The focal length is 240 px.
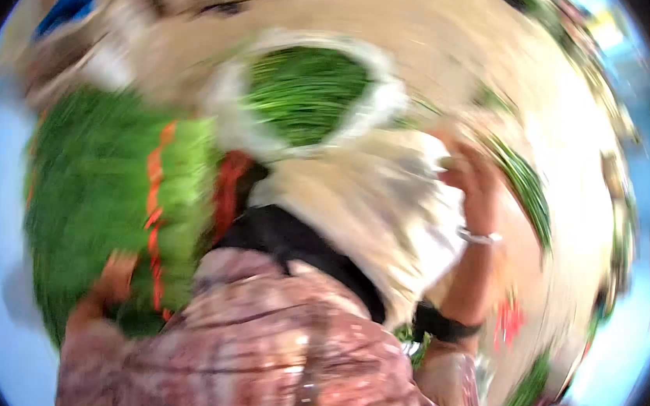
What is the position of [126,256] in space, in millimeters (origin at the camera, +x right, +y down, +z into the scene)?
(-457, 121, 400)

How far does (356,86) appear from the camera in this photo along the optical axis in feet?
2.409

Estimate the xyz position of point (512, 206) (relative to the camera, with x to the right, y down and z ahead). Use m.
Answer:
(0.505, 0.005, 0.499)

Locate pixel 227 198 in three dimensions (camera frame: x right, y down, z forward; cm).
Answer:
(-29.7, -1.5, 68.4)

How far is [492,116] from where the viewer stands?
0.538 m

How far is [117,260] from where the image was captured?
1.247 feet

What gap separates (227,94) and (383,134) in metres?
0.571

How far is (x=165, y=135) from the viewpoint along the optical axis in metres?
0.483

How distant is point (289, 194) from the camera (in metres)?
0.387

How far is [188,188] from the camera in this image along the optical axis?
0.476 meters

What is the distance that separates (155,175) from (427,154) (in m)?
0.573

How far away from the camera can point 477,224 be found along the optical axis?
270mm

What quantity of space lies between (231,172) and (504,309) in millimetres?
930

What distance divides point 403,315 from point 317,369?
29.3 cm

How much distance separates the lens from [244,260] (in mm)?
311

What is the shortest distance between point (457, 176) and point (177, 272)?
586mm

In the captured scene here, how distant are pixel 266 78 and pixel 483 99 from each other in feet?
3.689

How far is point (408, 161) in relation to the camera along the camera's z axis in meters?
0.362
